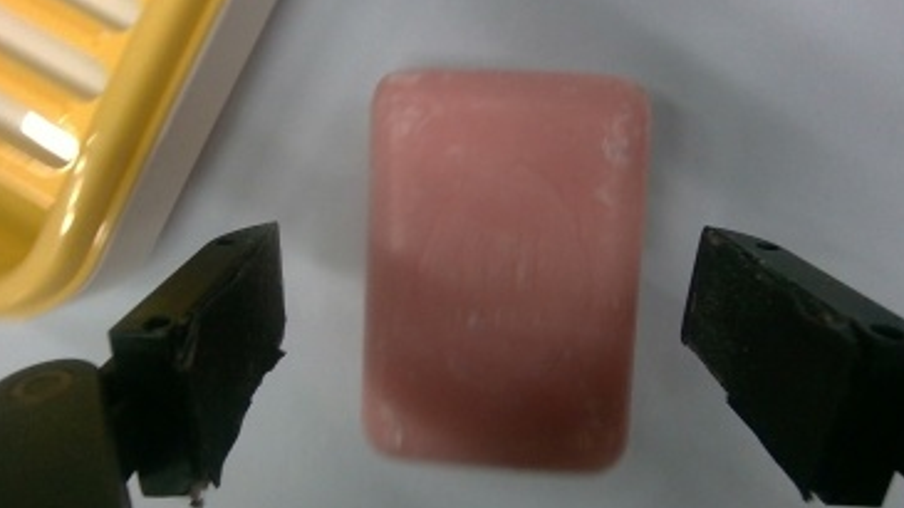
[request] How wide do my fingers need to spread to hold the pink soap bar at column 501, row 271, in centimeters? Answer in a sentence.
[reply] To grasp the pink soap bar at column 501, row 271, the gripper must open about 5.1 centimeters.
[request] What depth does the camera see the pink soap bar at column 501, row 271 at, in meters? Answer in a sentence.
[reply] From the viewpoint of this photo, the pink soap bar at column 501, row 271 is 0.101 meters away.
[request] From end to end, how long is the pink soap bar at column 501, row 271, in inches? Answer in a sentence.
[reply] End to end, the pink soap bar at column 501, row 271 spans about 2.9 inches.
